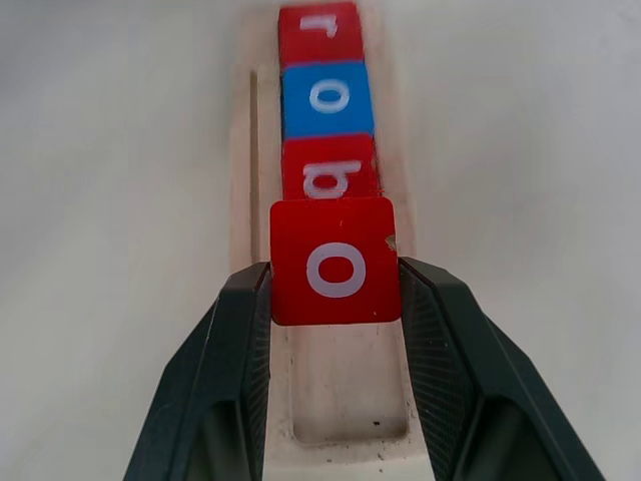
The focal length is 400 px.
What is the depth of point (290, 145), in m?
0.12
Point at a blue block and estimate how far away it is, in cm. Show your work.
Location: (328, 100)
Edge pixels: (284, 101), (370, 97)
Apparent size = sqrt((370 - 284)**2 + (101 - 97)**2) = 86 px
Actual size ~ 2.8 cm
Depth = focal length * actual size / apparent size = 400 * 2.8 / 86 = 13.0 cm
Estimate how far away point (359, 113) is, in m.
0.13
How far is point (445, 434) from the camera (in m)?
0.07
